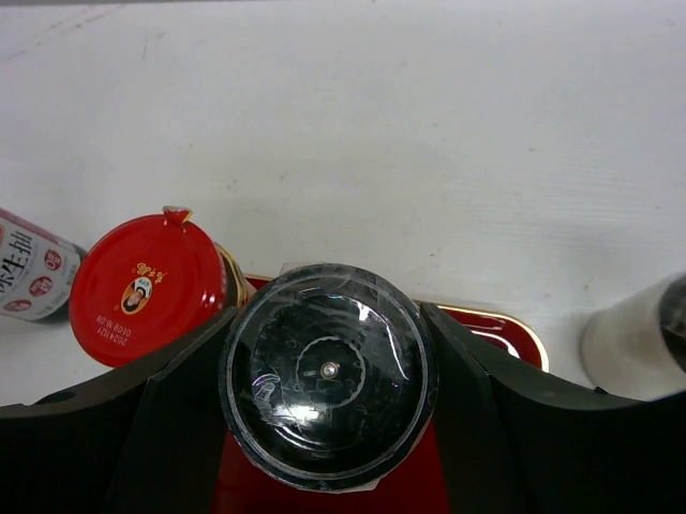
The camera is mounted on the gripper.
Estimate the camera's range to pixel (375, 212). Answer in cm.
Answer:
31.8 centimetres
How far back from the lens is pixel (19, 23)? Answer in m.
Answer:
0.452 metres
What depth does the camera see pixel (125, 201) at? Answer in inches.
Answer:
13.9 inches
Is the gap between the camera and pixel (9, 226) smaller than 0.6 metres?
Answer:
Yes
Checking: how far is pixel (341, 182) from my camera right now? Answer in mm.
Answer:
330 millimetres
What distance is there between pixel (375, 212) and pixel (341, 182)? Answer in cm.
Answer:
3.8 centimetres
